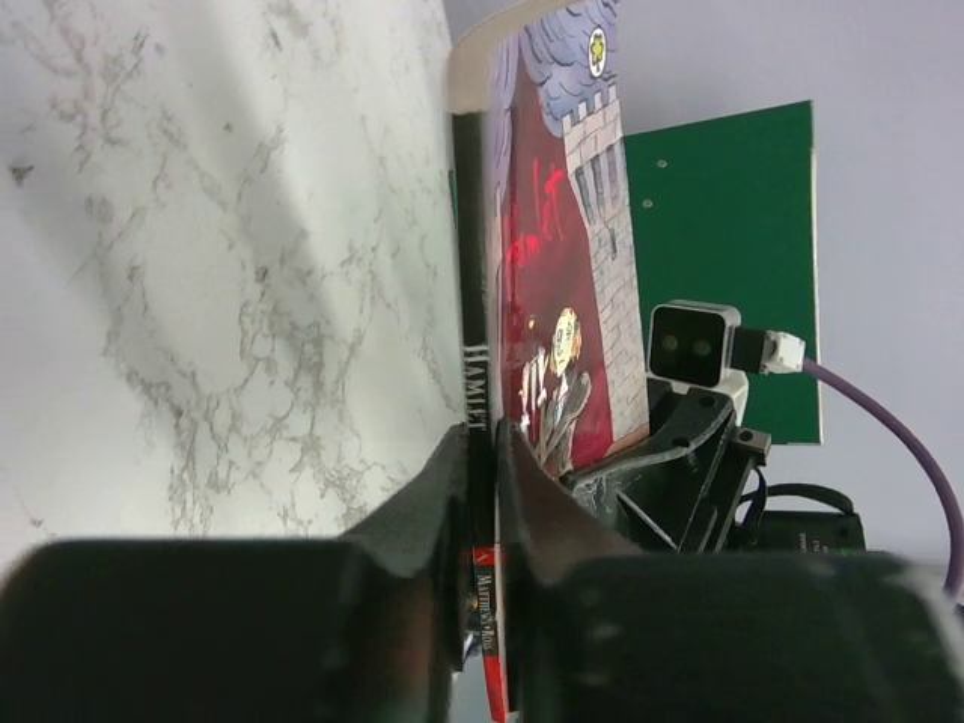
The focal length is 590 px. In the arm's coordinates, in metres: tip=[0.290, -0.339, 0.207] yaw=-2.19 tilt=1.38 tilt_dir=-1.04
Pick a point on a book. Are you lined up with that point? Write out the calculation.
Book: pixel (553, 354)
Going straight down, the gripper lands at: (34, 461)
Gap right in the picture ≈ 0.037 m
Gap up in the picture ≈ 0.029 m
Picture right, in the arm's axes = (cos(yaw), sin(yaw)) = (cos(-2.19), sin(-2.19)) = (-0.580, -0.814)
Picture up, in the arm's axes = (-sin(yaw), cos(yaw)) = (0.814, -0.580)
Move = gap right × picture right + gap up × picture up = 0.037 × (-0.580, -0.814) + 0.029 × (0.814, -0.580) = (0.002, -0.047) m
Goal = tip + move = (0.290, -0.339) + (0.002, -0.047) = (0.292, -0.386) m
Distance to move = √(0.002² + (-0.047)²) = 0.047 m
Lined up (within 0.02 m)? 0.047 ≥ 0.02, so no
